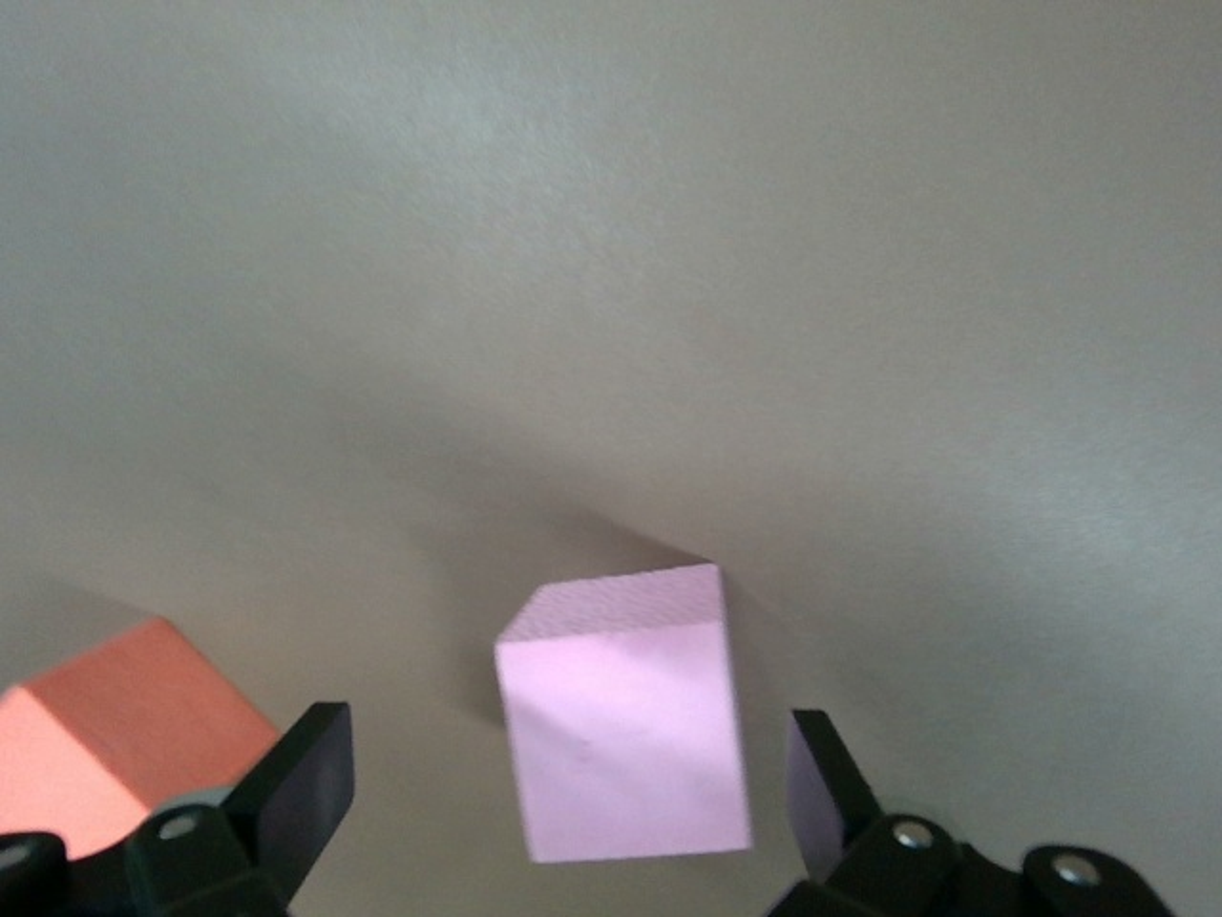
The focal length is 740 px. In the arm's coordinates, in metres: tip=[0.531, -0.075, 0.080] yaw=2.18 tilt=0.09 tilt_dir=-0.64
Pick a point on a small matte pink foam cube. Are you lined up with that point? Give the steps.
Small matte pink foam cube: at (613, 667)
Spot straight below the gripper: (586, 694)
Error right in the picture ~ 0.007 m
Error up in the picture ~ 0.008 m
Picture right, in the arm's axes = (cos(yaw), sin(yaw)) = (cos(2.18), sin(2.18)) = (-0.572, 0.820)
Picture up, in the arm's axes = (-sin(yaw), cos(yaw)) = (-0.820, -0.572)
Move = error right * picture right + error up * picture up = 0.007 * (-0.572, 0.820) + 0.008 * (-0.820, -0.572) = (-0.011, 0.001) m
Target = tip + move = (0.531, -0.075) + (-0.011, 0.001) = (0.520, -0.074) m
Distance to move = sqrt((-0.011)**2 + 0.001**2) = 0.011 m
Lined up (within 0.02 m)? 0.011 < 0.02, so yes
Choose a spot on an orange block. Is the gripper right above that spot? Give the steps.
Orange block: at (128, 726)
Spot straight below the gripper: (586, 694)
Error right in the picture ~ -0.149 m
Error up in the picture ~ -0.024 m
Picture right, in the arm's axes = (cos(yaw), sin(yaw)) = (cos(2.18), sin(2.18)) = (-0.572, 0.820)
Picture up, in the arm's axes = (-sin(yaw), cos(yaw)) = (-0.820, -0.572)
Move = error right * picture right + error up * picture up = -0.149 * (-0.572, 0.820) + (-0.024) * (-0.820, -0.572) = (0.105, -0.108) m
Target = tip + move = (0.531, -0.075) + (0.105, -0.108) = (0.636, -0.183) m
Distance to move = sqrt(0.105**2 + (-0.108)**2) = 0.151 m
Lined up (within 0.02 m)? 0.151 >= 0.02, so no
